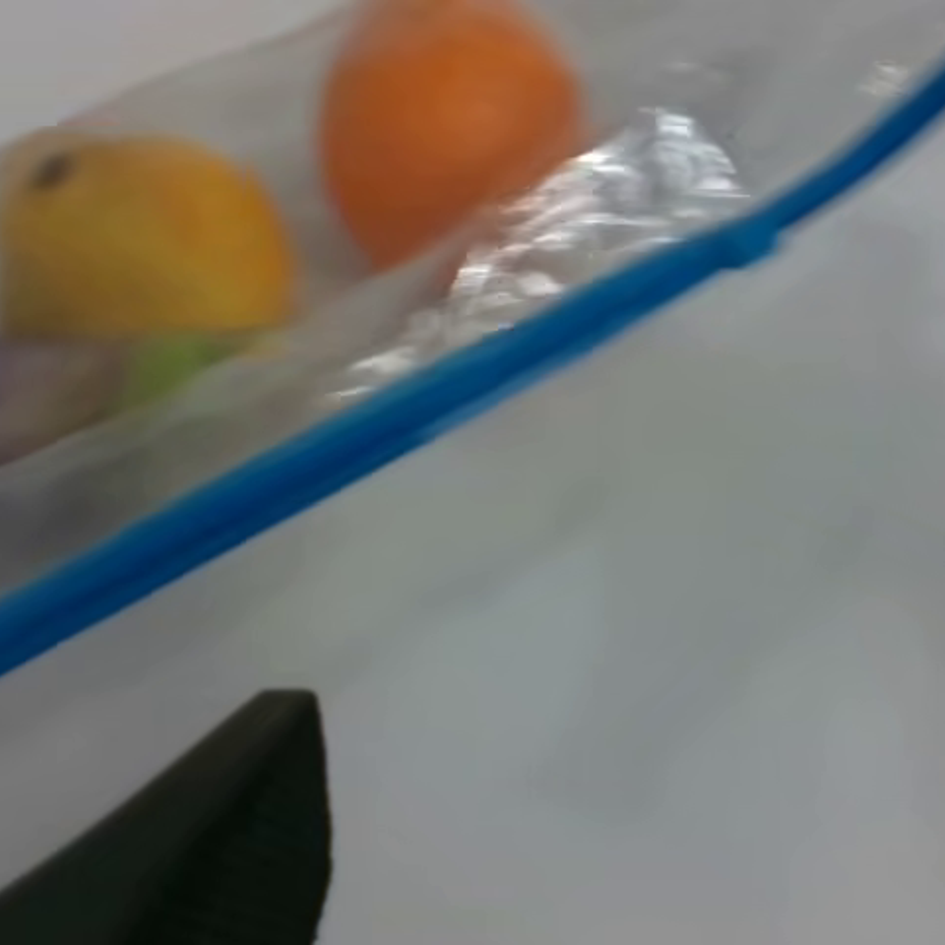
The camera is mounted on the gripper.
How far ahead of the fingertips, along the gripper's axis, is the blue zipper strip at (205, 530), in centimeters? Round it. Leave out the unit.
7
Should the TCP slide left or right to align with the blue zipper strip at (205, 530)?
left
